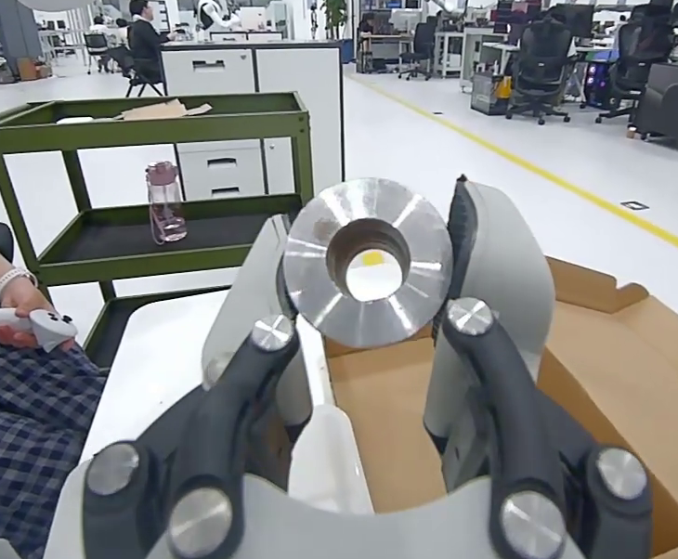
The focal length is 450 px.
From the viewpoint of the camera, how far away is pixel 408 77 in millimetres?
6350

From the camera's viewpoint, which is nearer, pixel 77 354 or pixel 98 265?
pixel 77 354

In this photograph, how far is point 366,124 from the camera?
13.404ft

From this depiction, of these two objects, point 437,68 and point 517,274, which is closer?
point 517,274

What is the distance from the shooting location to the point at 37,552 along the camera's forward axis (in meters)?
0.60

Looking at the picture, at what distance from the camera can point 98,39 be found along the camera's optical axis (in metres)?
5.77

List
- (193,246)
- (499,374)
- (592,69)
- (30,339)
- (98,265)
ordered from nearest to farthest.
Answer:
(499,374) < (30,339) < (98,265) < (193,246) < (592,69)

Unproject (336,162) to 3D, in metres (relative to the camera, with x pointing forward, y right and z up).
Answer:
(2.197, -0.030, 0.587)

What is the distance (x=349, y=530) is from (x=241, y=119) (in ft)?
3.23

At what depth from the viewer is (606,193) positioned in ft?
8.16

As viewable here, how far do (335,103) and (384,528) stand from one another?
221.0cm

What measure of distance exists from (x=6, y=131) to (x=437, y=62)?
6.36 m

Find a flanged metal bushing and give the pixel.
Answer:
(327, 267)

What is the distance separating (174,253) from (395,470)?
0.84 meters

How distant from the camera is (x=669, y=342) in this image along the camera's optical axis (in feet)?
1.69

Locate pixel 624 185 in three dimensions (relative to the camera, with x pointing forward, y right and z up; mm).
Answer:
(2583, 1805, 583)

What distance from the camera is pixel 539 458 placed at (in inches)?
2.61

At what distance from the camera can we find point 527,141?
3496 millimetres
